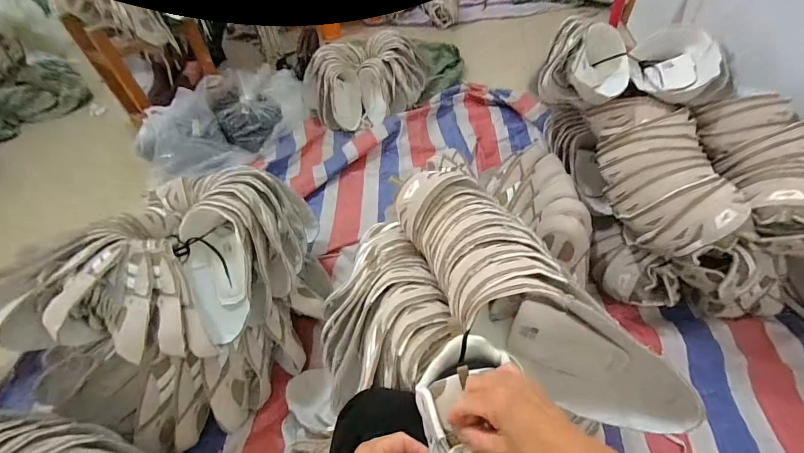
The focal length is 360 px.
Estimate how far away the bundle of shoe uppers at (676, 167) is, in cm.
69.5
